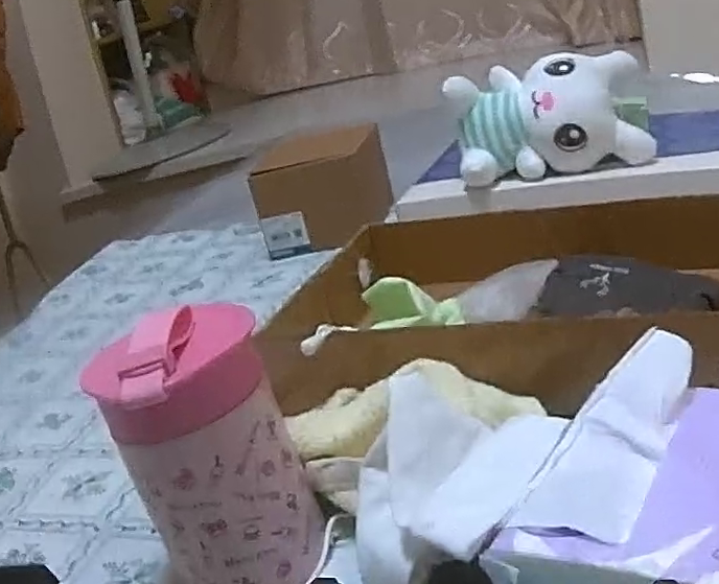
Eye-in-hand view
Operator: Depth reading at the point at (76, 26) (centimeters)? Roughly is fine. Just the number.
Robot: 201
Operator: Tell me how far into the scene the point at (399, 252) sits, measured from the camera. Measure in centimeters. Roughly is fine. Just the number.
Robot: 68
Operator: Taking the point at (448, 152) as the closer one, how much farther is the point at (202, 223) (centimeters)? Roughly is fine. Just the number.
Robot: 18
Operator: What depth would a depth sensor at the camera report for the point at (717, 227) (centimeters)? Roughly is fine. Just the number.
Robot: 57
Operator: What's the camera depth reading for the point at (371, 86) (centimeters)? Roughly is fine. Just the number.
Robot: 217
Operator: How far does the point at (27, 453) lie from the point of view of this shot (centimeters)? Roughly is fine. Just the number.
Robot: 60
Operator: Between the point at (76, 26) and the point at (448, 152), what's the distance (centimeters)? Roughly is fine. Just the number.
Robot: 154
